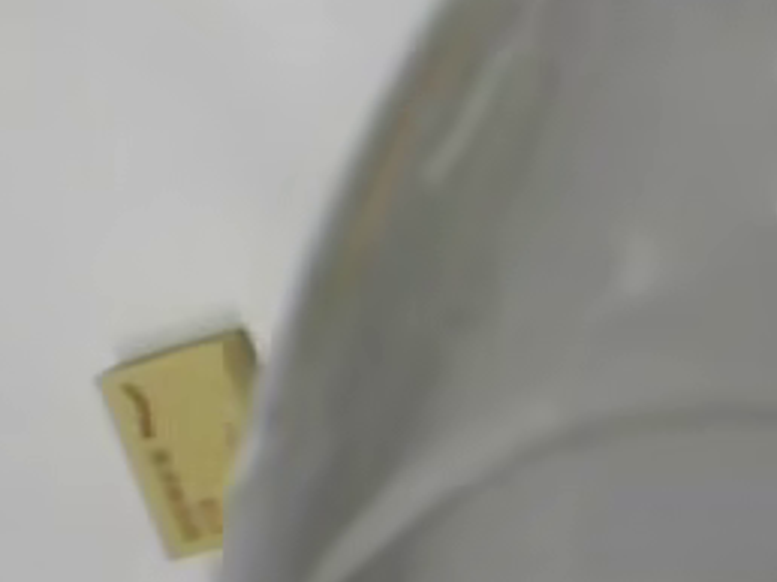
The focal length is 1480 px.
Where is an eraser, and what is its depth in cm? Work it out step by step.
Pixel: (179, 441)
Endpoints: (169, 344), (225, 510)
Span in pixels = sqrt((225 - 169)^2 + (510 - 344)^2) = 175 px
Real span ≈ 2.8 cm
Depth = focal length * real span / span in pixels = 1480 * 2.8 / 175 = 23.7 cm
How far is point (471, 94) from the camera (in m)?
0.24
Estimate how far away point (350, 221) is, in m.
0.24
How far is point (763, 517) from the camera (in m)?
0.25
